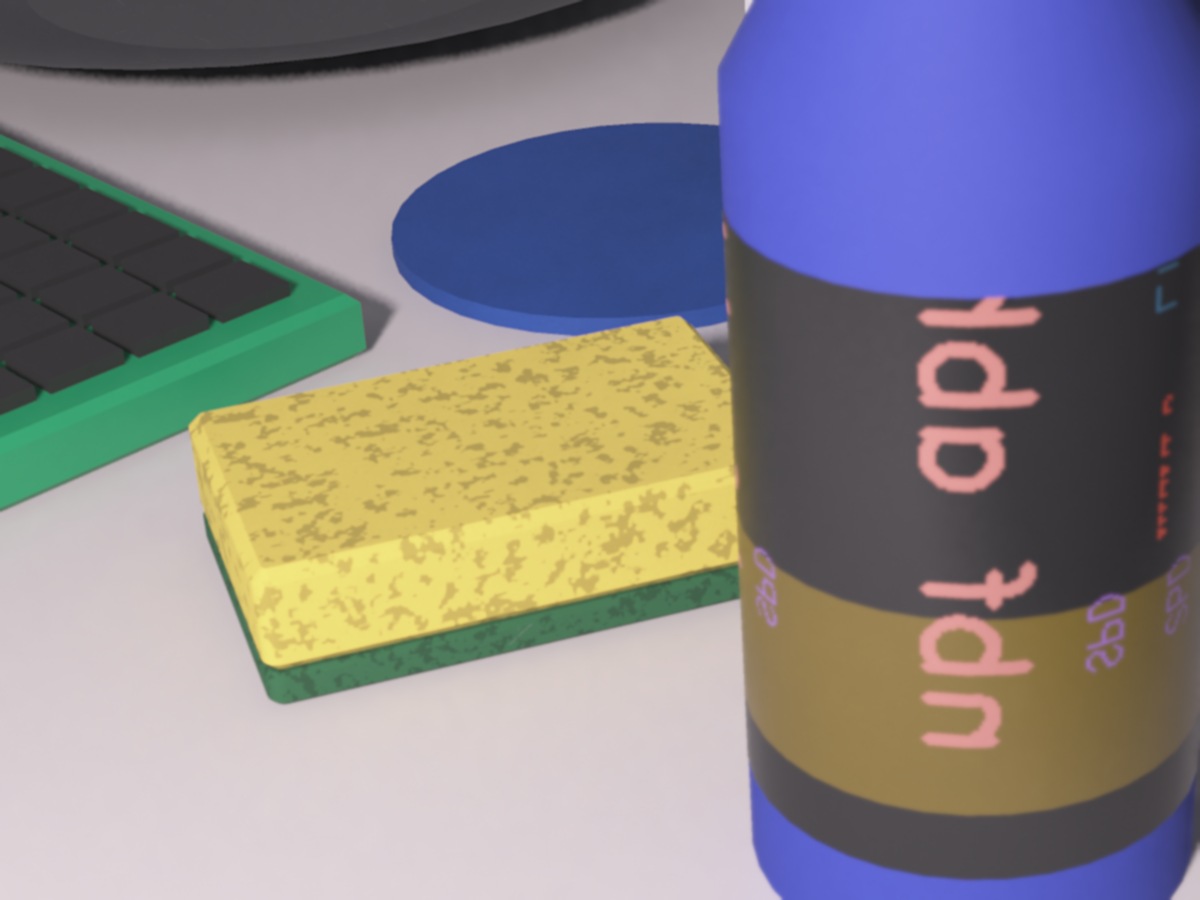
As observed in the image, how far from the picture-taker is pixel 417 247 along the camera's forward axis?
1.764ft

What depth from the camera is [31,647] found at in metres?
0.42

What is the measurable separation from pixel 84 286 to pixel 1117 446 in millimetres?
259

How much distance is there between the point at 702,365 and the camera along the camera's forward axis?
1.435 feet

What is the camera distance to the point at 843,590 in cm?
31.3

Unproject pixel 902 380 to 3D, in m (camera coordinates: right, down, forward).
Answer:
(0.035, -0.008, 0.295)

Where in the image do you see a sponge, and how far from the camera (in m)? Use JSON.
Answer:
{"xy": [473, 506], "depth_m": 0.400}

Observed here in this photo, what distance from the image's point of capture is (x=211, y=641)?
416 millimetres

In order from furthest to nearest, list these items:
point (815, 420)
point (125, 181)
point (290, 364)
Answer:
1. point (125, 181)
2. point (290, 364)
3. point (815, 420)

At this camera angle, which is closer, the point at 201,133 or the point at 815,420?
the point at 815,420

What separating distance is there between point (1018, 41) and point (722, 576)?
0.15 meters

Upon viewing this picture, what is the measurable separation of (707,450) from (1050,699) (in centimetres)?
10.9

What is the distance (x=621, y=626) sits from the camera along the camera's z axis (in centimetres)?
41.2

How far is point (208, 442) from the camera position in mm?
425

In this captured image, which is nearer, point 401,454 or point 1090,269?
point 1090,269

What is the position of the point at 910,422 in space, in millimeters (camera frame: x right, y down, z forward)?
(36, -3, 297)

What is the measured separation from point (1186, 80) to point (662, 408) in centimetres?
15.2

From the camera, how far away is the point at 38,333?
483 millimetres
